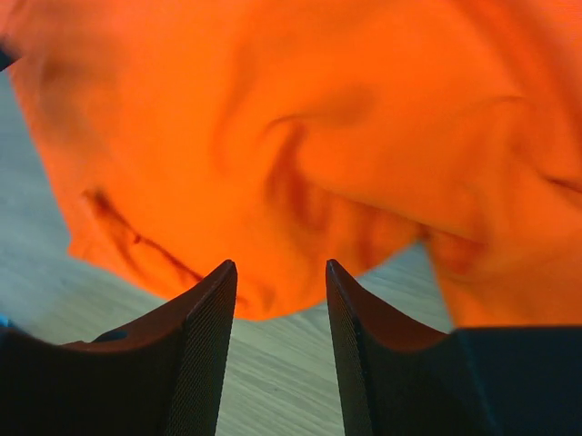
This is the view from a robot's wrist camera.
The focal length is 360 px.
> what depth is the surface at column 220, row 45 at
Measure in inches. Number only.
8.5
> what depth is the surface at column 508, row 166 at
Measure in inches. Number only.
6.1
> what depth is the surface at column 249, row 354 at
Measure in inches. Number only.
10.5
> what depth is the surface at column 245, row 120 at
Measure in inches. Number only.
8.6
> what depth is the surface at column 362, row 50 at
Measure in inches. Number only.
7.0
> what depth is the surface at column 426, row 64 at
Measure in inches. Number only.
6.5
